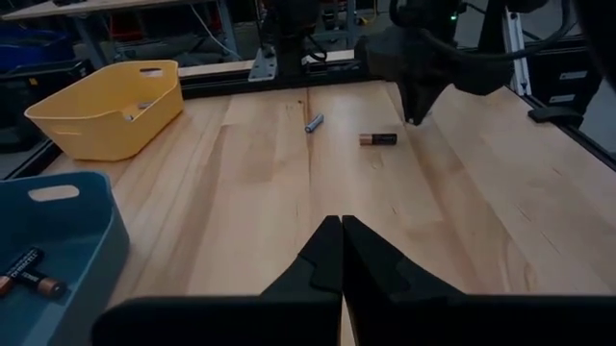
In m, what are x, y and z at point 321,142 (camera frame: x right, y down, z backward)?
(0.016, -0.046, -0.434)

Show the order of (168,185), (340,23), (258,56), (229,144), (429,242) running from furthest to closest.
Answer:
(340,23) > (258,56) > (229,144) > (168,185) > (429,242)

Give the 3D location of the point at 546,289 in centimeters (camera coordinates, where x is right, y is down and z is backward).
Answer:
(18.6, 9.0, -24.3)

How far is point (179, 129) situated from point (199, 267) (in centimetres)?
28.7

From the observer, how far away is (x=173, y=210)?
0.354 m

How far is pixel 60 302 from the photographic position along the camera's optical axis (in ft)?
0.892

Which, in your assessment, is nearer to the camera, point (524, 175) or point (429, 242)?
point (429, 242)

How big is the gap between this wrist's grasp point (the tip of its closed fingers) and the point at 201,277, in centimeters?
21.6

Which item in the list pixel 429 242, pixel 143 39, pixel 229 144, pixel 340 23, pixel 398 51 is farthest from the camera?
pixel 340 23

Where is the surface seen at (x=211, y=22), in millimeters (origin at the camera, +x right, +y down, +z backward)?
(-895, -1390, -2805)

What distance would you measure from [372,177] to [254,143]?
17.9 centimetres

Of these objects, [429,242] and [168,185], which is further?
[168,185]

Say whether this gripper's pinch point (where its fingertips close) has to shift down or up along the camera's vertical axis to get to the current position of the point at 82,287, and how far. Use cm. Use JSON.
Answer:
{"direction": "down", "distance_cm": 6.4}

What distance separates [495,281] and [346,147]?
23.3cm

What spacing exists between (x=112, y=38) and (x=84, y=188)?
3598 mm

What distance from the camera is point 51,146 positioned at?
46.8 centimetres

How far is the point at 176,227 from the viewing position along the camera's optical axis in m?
0.333

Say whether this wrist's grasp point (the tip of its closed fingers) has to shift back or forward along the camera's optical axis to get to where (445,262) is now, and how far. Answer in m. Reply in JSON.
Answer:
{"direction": "forward", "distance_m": 0.161}

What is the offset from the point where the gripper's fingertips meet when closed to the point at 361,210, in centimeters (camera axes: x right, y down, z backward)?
(4.4, 1.8, -21.8)

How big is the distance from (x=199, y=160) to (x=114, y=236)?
17.0cm

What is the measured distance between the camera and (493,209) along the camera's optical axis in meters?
0.313

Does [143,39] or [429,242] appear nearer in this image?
[429,242]

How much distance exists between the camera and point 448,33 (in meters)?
0.332

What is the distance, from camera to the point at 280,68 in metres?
0.576

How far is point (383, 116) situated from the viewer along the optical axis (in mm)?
472

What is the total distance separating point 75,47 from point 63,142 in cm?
326.6

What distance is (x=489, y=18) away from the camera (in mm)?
525
